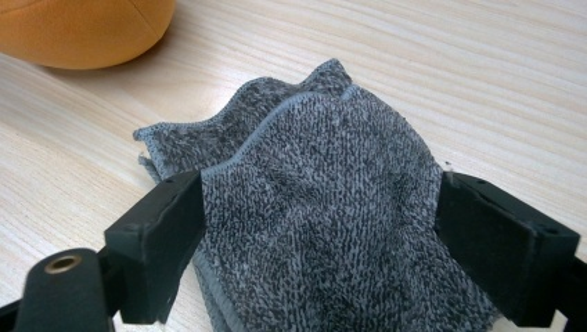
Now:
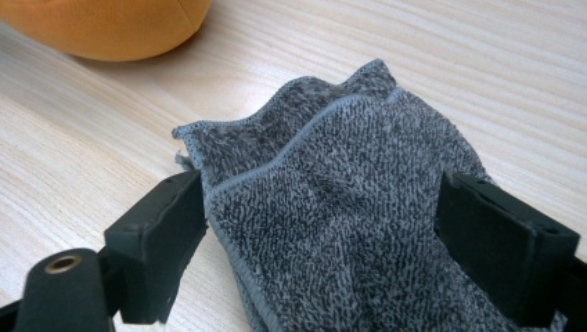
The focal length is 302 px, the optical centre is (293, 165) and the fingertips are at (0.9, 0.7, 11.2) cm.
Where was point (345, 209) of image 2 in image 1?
[299, 200]
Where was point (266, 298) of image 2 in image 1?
[223, 287]
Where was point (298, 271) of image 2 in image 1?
[254, 261]
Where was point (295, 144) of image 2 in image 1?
[252, 141]
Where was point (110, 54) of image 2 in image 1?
[73, 62]
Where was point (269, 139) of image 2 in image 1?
[229, 138]
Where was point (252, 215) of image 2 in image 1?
[209, 209]
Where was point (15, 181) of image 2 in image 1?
out of view
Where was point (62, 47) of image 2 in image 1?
[26, 57]
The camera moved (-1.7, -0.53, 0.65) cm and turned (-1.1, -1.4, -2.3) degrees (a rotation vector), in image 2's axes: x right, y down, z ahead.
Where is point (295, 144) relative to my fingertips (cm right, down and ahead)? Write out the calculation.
In image 1: (252, 141)
Lens distortion: small
With the camera's turn undone = (252, 141) rotated by (1.1, 1.4, 2.3) degrees = (261, 134)
Shift in x = 261 - 295 = -34 px
Pixels from centre = 261 - 293 = -32 px
Depth = (focal length · move right - pixels from centre · move ahead) / shift = (302 · (-1.7) - (-32) · 0.65) / (-34) = (-513.4 - (-20.8)) / (-34) = -492.6 / (-34) = 14.5 cm
Right of the camera = (x - centre x) · depth / focal length = (295 - 293) · 14.5 / 302 = 0.1 cm
Down from the camera = (y - centre y) · depth / focal length = (144 - 165) · 14.5 / 302 = -1.0 cm
Offset = (right, down, depth) - fingertips = (0.1, -1.0, 14.5) - (0.9, 0.7, 11.2) = (-0.8, -1.7, 3.3) cm
Would the fingertips close on that exact spot? no
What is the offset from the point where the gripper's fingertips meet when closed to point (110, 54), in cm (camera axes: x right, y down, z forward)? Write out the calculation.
In image 1: (73, 62)
Lens distortion: small
With the camera's turn undone = (73, 62) rotated by (1.1, 1.4, 2.3) degrees = (87, 49)
Shift in x = 87 - 110 = -23 px
Pixels from centre = 87 - 293 = -206 px
Depth = (focal length · move right - pixels from centre · move ahead) / shift = (302 · (-1.7) - (-206) · 0.65) / (-23) = (-513.4 - (-133.9)) / (-23) = -379.5 / (-23) = 16.5 cm
Right of the camera = (x - centre x) · depth / focal length = (110 - 293) · 16.5 / 302 = -10.0 cm
Down from the camera = (y - centre y) · depth / focal length = (54 - 165) · 16.5 / 302 = -6.1 cm
Offset = (right, down, depth) - fingertips = (-10.0, -6.1, 16.5) - (0.9, 0.7, 11.2) = (-10.9, -6.8, 5.3) cm
Would the fingertips close on that exact spot? no
